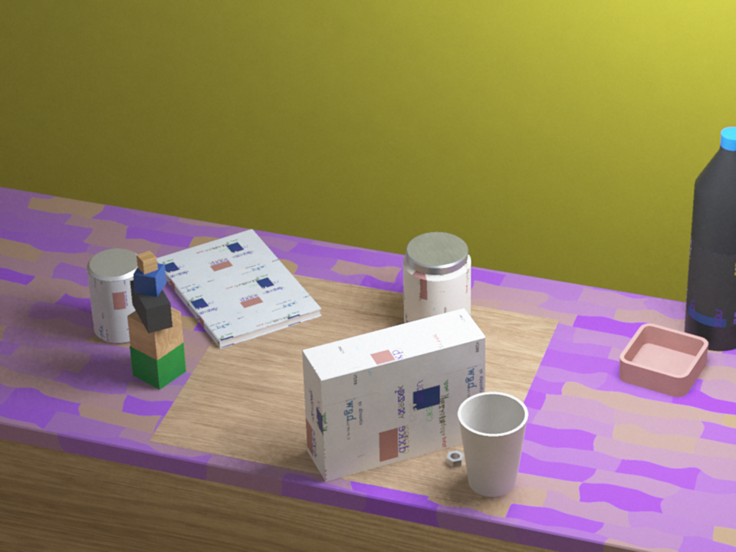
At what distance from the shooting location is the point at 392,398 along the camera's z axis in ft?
9.037

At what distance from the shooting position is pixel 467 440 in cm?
271.4

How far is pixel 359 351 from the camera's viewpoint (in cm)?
273.9

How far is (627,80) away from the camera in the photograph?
3194mm

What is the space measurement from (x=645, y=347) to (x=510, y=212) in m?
0.465

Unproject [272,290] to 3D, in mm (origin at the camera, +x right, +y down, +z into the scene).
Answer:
(-131, 19, 3101)

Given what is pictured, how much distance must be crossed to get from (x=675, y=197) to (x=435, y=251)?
18.82 inches

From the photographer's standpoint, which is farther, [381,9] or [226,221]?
[226,221]

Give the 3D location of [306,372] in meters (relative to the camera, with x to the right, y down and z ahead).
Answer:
(-0.075, 0.117, 2.750)

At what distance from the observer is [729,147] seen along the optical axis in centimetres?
283.6

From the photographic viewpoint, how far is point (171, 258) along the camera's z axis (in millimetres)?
3169

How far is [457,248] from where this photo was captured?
9.771 ft

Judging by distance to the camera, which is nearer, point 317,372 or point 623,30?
point 317,372

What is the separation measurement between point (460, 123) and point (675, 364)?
1.861 feet

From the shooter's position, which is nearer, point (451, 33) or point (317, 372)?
point (317, 372)

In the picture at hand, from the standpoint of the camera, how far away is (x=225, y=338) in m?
3.013

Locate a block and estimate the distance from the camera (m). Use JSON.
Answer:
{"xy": [159, 367], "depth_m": 2.928}

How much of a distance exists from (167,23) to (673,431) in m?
1.047
